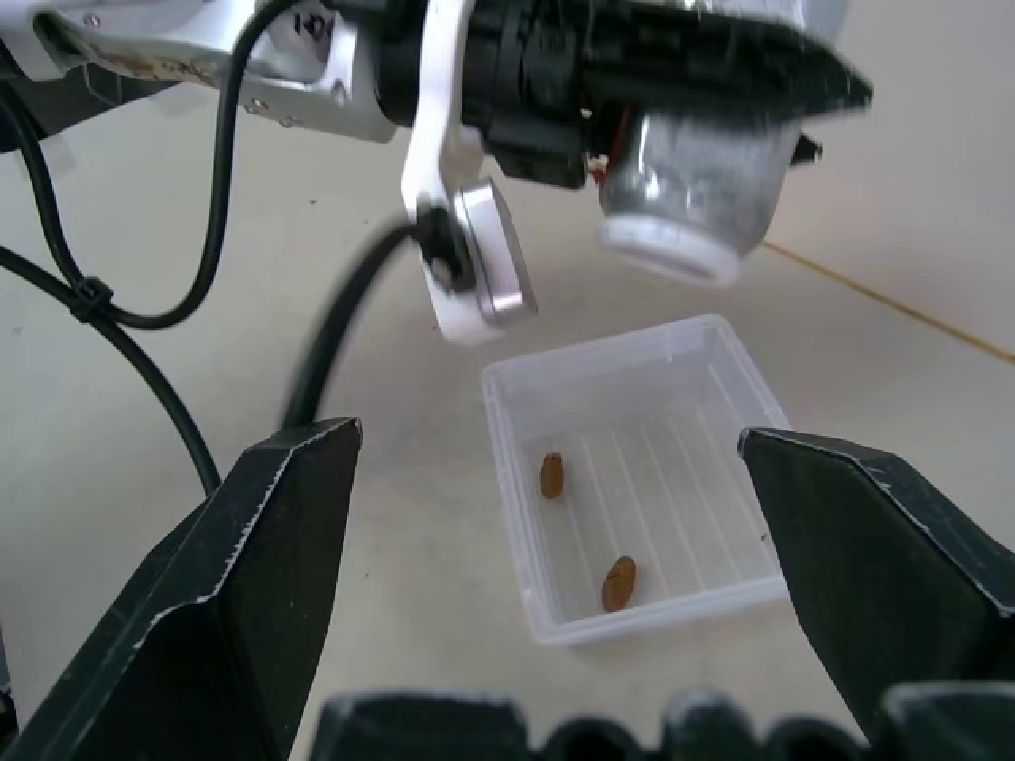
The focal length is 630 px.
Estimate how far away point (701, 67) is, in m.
0.15
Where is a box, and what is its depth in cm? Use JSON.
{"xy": [646, 411], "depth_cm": 27.5}
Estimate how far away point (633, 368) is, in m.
0.27
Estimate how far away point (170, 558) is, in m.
0.06
